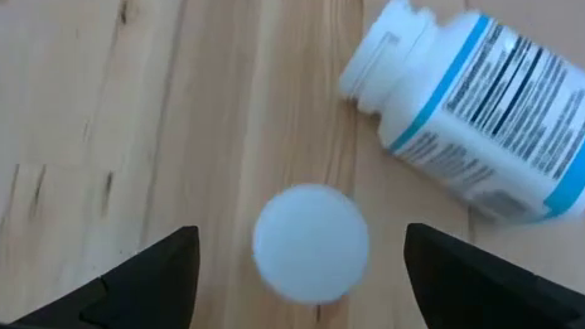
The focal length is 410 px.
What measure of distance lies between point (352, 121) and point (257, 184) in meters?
0.05

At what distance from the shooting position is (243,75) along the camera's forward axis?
169 millimetres

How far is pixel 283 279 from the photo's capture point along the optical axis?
8.9cm

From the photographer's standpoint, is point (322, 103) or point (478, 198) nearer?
point (478, 198)

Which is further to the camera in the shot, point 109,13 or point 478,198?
point 109,13

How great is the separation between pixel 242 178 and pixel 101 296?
0.309ft

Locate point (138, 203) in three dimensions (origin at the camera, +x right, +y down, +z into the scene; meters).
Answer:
(-0.059, 0.015, 0.151)

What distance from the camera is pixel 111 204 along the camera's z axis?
0.493 ft

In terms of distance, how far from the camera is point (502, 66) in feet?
0.43

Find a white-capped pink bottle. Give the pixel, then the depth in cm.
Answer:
(310, 242), 9.1 cm

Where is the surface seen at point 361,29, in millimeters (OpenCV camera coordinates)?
(29, -58, 178)

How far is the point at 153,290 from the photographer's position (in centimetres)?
7.2

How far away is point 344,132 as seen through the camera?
16.4 cm

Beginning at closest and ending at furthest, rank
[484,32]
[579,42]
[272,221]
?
[272,221] → [484,32] → [579,42]

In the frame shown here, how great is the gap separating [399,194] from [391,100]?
0.135ft

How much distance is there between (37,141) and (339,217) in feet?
0.42

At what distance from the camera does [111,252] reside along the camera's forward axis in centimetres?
14.6

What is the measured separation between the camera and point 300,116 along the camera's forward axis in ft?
0.54
